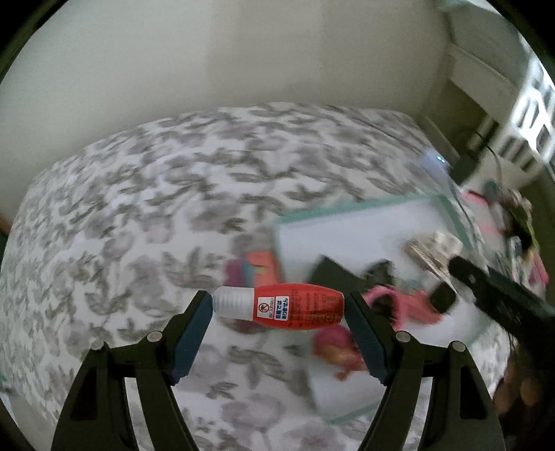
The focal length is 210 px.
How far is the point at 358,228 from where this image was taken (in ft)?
0.858

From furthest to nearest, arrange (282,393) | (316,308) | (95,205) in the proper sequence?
1. (95,205)
2. (282,393)
3. (316,308)

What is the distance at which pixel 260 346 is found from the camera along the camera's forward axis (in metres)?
0.200

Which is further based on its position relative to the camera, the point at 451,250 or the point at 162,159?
the point at 162,159

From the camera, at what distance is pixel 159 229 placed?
258 mm

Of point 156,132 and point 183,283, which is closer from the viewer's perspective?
point 183,283

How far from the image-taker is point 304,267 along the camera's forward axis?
0.780 feet

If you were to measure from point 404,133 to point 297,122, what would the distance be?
0.253 m

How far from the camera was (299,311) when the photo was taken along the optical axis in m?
0.105

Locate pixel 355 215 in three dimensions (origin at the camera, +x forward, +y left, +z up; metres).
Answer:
(0.267, -0.104, 0.030)

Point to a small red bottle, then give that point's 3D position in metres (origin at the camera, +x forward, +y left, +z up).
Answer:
(298, 305), at (0.106, -0.011, -0.035)

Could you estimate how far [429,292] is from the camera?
0.198 meters

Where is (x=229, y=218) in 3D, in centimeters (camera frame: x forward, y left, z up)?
(26.7, 6.0, 2.6)

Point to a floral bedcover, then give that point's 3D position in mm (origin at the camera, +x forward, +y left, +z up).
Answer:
[156,207], at (274, 176, 44)

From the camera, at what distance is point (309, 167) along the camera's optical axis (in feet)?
1.014

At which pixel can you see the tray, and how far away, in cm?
[347, 207], 24.6 cm

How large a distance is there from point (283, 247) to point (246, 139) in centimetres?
21.0

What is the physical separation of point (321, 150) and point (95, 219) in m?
0.399

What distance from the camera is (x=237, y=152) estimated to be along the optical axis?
0.314m

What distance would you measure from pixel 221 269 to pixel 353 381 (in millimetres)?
194
